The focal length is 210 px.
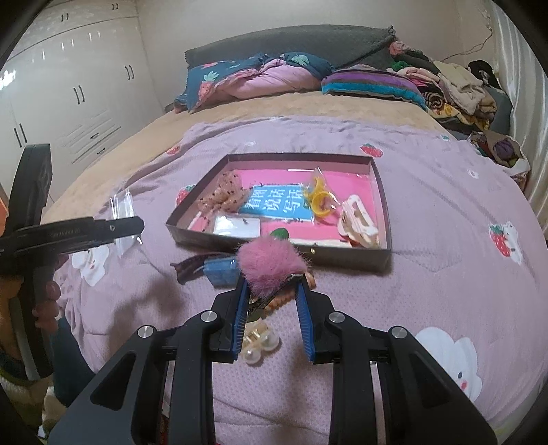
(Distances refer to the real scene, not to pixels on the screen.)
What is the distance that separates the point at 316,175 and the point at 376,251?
157 mm

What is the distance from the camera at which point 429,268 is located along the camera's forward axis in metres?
0.20

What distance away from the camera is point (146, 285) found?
0.26 m

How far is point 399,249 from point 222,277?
224mm

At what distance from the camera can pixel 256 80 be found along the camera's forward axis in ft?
3.58

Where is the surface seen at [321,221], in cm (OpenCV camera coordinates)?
(7.1, -0.5, 29.5)

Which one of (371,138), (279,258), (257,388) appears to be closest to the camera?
(279,258)

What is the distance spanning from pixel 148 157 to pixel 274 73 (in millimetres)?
942

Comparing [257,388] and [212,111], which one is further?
[212,111]

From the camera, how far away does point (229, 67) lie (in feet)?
3.55

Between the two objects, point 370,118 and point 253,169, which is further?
point 370,118

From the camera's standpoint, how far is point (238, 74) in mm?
1049

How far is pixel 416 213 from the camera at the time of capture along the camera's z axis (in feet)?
0.89

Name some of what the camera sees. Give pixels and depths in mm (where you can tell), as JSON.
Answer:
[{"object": "shallow box tray", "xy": [384, 205], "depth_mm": 256}, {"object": "orange spiral tie", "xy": [284, 301]}, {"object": "blue packet", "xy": [221, 270], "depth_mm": 228}, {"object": "white card", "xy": [236, 226], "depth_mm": 295}, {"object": "dark red hair band", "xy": [192, 265]}, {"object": "pearl clip", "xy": [257, 346], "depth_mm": 175}]

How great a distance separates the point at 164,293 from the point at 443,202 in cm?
46.1

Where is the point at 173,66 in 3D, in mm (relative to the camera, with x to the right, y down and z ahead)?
(-1237, -1984, 1859)

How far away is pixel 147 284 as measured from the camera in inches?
10.11

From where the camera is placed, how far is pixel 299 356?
174mm
